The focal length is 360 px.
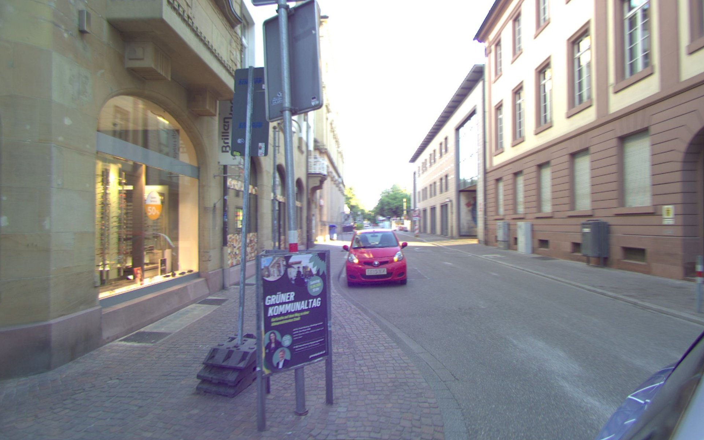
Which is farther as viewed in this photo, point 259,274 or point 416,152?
point 416,152

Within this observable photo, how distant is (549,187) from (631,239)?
5770 mm

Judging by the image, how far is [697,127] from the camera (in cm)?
890

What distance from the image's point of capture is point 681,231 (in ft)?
30.9

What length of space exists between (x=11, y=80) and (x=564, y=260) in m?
15.4

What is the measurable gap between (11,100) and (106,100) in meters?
1.11

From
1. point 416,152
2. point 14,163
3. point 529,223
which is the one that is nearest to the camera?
point 14,163

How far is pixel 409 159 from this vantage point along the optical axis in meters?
60.6

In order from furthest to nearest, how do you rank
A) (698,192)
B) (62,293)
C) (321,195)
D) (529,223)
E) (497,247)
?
(321,195), (497,247), (529,223), (698,192), (62,293)

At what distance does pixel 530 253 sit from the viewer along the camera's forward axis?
1674cm

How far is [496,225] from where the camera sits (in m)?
22.5

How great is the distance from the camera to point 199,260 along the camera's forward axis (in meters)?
7.53

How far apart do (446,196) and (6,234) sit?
35.1 meters

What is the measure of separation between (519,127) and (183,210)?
17916 millimetres

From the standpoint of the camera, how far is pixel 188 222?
765 centimetres

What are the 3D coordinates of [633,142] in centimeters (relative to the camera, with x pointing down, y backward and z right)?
(-230, -1136, 869)

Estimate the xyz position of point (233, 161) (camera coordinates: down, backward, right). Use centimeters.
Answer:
(-122, -783, -257)

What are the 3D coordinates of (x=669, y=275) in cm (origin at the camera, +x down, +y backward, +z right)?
(140, -966, 829)

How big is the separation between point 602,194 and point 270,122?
13.0m

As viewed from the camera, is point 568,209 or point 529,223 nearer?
point 568,209

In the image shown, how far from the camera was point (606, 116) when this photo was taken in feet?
39.6

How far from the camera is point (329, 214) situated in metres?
33.1
